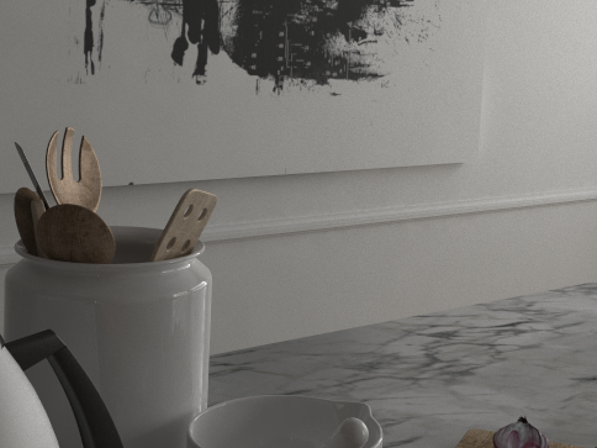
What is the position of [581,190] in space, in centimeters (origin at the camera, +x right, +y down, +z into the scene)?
(91, -11, 345)

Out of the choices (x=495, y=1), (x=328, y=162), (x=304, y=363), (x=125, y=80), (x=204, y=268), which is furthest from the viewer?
(x=495, y=1)

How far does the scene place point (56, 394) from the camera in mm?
904

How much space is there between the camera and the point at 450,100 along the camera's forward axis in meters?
2.98

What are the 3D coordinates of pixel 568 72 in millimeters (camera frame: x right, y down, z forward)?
(836, -469, 3322)

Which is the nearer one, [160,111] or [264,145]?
[160,111]

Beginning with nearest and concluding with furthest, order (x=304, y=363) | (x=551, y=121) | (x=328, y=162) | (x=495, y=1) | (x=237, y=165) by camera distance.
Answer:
(x=304, y=363)
(x=237, y=165)
(x=328, y=162)
(x=495, y=1)
(x=551, y=121)

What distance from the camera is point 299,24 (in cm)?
262

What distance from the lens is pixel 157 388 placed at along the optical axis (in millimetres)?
916

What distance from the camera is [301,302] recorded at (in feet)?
9.31

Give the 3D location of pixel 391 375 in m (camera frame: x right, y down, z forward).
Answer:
(0.11, 0.18, 1.29)

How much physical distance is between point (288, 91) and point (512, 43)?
0.85 metres

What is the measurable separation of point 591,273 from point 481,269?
0.54m

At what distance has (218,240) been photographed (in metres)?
2.63

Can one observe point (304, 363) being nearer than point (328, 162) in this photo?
Yes

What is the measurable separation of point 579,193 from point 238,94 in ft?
4.53

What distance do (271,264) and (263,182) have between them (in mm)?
214

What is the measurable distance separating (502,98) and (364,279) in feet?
2.29

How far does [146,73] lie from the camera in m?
2.40

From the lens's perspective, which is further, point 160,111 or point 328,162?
point 328,162

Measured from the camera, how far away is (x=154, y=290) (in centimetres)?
90

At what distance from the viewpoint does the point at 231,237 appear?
2.65m

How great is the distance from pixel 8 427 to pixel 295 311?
6.94 ft
